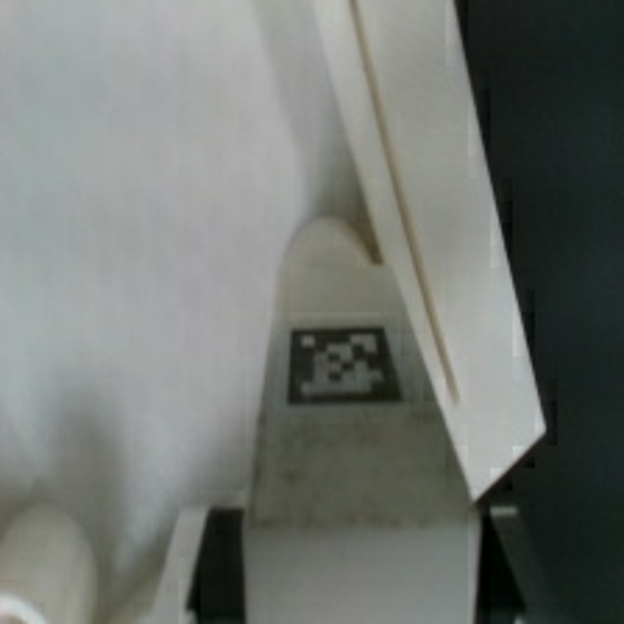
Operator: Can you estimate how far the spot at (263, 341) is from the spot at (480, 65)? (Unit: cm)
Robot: 8
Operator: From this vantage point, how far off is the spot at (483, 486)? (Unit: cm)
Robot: 13
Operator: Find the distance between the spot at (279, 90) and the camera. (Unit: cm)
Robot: 13
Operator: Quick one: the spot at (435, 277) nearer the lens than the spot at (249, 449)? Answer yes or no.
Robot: Yes
